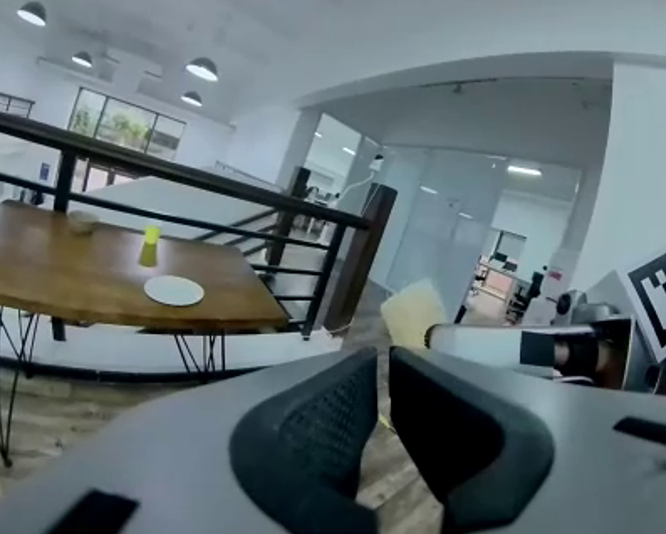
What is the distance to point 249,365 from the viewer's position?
1.592 m

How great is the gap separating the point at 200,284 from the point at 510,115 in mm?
3859

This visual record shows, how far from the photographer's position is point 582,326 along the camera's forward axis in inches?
4.51

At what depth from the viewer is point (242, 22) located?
3.237m

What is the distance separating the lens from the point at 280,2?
2.655 meters

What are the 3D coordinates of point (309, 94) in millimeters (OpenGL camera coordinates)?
(-392, 2270, -2965)

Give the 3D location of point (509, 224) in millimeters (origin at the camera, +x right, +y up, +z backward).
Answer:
(3400, 759, -4146)

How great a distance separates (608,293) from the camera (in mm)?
124

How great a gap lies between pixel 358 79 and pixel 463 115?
1.949m

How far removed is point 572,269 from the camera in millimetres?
1695

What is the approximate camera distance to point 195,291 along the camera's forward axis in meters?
0.740

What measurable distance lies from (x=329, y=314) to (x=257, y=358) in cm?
68.0

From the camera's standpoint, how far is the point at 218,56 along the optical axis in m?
4.079

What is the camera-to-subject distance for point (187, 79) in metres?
4.609

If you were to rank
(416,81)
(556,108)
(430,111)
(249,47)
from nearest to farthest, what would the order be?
1. (416,81)
2. (556,108)
3. (430,111)
4. (249,47)

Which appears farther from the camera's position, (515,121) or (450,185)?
(450,185)

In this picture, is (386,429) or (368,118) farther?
(368,118)

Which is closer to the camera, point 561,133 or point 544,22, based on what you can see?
point 544,22

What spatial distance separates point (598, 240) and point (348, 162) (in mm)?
4641

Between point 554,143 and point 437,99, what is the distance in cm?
194.4

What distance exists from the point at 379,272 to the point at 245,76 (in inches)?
199.20

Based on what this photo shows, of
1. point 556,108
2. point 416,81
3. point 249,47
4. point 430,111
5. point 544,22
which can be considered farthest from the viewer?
point 249,47

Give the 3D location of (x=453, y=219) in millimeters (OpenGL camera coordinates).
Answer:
(1780, 686, -3435)
